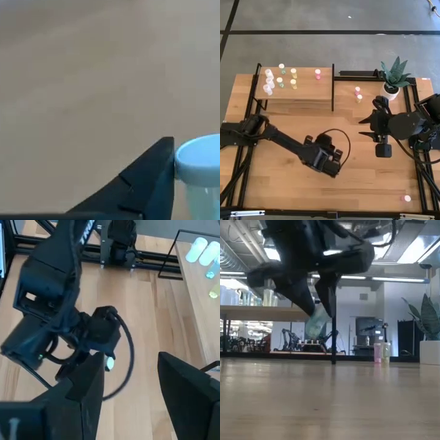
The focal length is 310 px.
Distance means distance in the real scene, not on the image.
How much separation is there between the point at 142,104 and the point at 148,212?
0.148 meters

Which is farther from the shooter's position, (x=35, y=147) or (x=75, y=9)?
(x=75, y=9)

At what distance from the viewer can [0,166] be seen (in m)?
0.220

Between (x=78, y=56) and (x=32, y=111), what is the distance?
0.051 m

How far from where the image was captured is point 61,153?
0.214 metres

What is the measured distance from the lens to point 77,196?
0.200m

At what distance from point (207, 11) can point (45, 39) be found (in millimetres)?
129

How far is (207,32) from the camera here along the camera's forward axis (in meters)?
0.224

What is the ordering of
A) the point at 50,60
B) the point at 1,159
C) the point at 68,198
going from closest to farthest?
1. the point at 68,198
2. the point at 1,159
3. the point at 50,60

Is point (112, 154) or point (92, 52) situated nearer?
point (112, 154)

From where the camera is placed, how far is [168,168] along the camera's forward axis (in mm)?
87

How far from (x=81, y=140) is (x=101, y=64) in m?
0.058

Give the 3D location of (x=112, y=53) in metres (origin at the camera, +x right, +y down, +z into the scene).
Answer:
(0.003, -0.043, 0.236)

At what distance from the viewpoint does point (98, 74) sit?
231mm

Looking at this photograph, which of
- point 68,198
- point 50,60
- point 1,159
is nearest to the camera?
point 68,198

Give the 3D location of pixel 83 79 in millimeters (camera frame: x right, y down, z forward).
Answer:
(-18, -22, 232)

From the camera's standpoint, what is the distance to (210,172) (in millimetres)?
88

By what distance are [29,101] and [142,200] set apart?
0.595ft

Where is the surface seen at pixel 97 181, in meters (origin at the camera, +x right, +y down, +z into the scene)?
(-0.006, 0.044, 0.200)

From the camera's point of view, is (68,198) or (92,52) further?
(92,52)

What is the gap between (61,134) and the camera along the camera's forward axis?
0.719 feet

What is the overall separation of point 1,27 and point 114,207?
0.783ft

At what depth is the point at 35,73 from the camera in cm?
24.4
